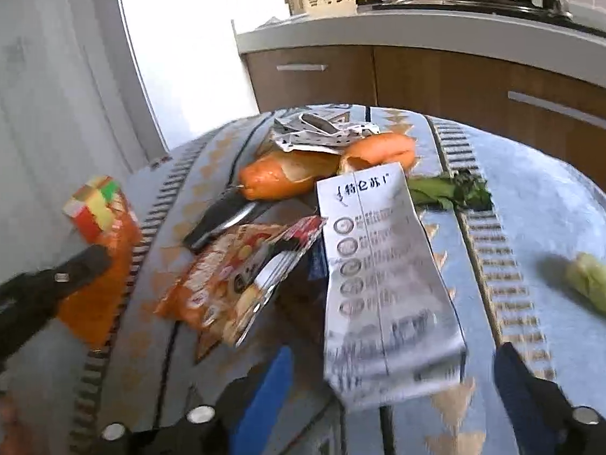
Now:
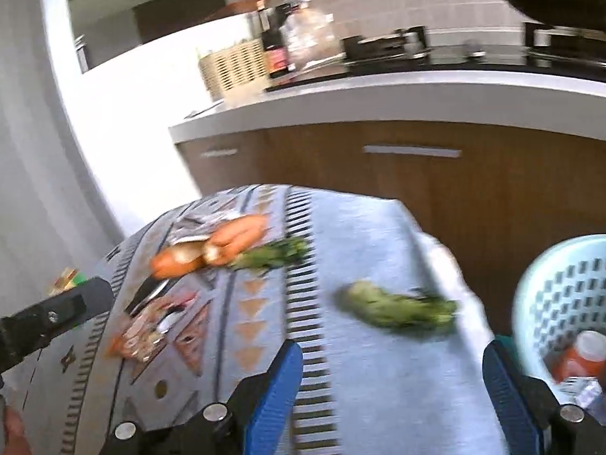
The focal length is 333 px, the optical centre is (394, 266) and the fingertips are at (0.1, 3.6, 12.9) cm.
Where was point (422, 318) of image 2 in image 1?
out of view
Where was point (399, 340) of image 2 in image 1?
out of view
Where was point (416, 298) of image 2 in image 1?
out of view
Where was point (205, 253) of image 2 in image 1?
[339, 170]
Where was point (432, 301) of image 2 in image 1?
out of view
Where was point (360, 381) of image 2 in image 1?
[595, 384]
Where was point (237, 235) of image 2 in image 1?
[392, 155]
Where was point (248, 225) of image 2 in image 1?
[402, 145]
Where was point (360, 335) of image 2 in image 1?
[582, 323]
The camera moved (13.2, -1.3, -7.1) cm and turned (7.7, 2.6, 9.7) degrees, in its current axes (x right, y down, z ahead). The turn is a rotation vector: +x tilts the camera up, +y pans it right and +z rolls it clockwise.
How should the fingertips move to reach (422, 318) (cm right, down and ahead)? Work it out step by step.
Same point in image 1: out of view, so can't triangulate
Estimated depth ≈ 21.8 cm
Right of the camera = (x − centre x) × depth / focal length = (422 − 394) × 21.8 / 333 = 1.8 cm
Down from the camera = (y − centre y) × depth / focal length = (318 − 266) × 21.8 / 333 = 3.4 cm
Offset = (right, down, depth) − fingertips = (1.8, 3.4, 21.8) − (0.1, 3.6, 12.9) = (1.7, -0.2, 8.9) cm
If I closed now, would that point be between the fingertips? no
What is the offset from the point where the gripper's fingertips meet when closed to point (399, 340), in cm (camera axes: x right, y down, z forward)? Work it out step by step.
Same point in image 1: out of view, so can't triangulate
Estimated depth ≈ 22.8 cm
Right of the camera = (x − centre x) × depth / focal length = (399 − 394) × 22.8 / 333 = 0.3 cm
Down from the camera = (y − centre y) × depth / focal length = (340 − 266) × 22.8 / 333 = 5.1 cm
Offset = (right, down, depth) − fingertips = (0.3, 5.1, 22.8) − (0.1, 3.6, 12.9) = (0.2, 1.5, 9.9) cm
If I closed now, would that point be between the fingertips? no
